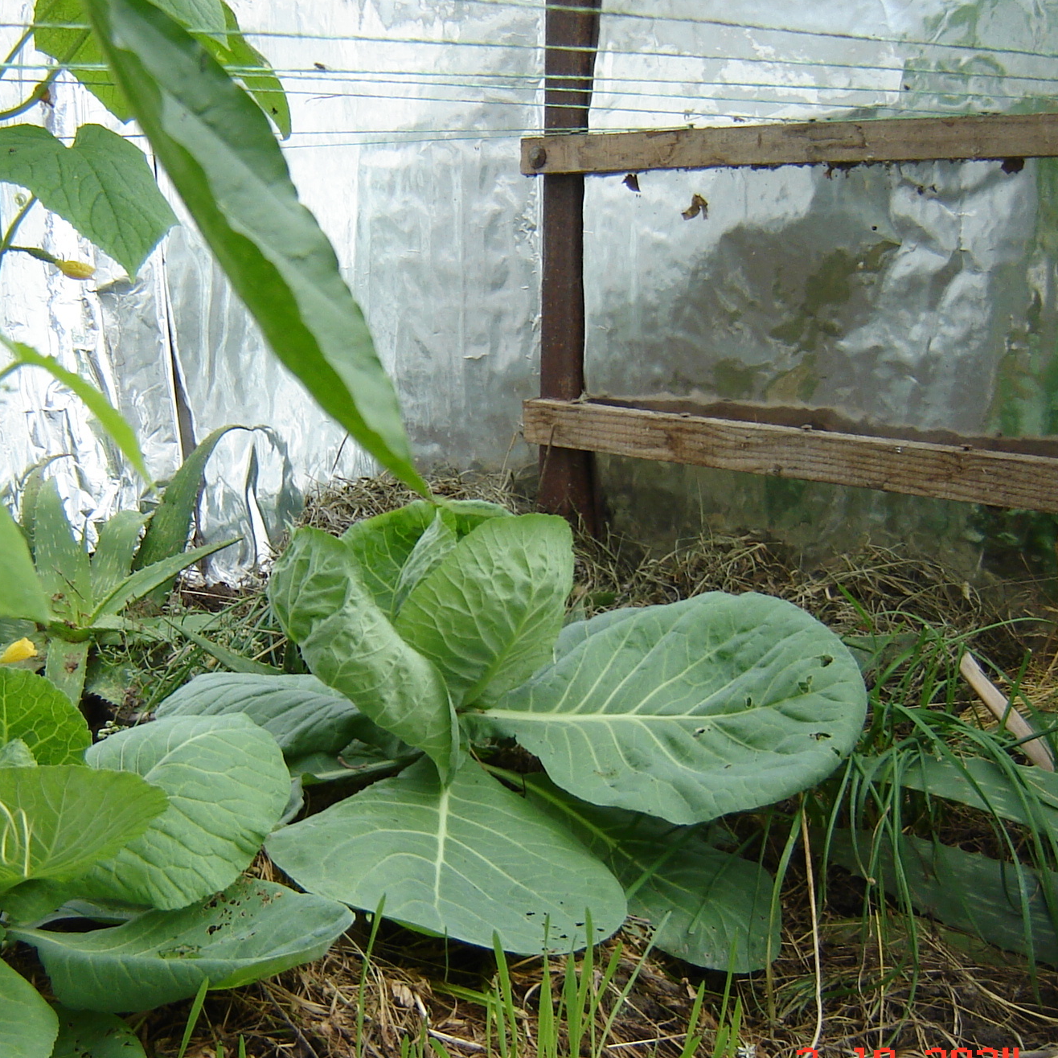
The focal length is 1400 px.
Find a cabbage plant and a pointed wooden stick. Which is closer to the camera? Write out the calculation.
Cabbage plant: pixel (1, 879), depth ≈ 98.3 cm
Pointed wooden stick: pixel (1006, 713), depth ≈ 131.1 cm
Compare the depths: 98.3 < 131.1
Closer to the camera: cabbage plant
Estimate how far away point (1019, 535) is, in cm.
172.0
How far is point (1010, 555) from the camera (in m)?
1.73
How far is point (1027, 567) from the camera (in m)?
1.72
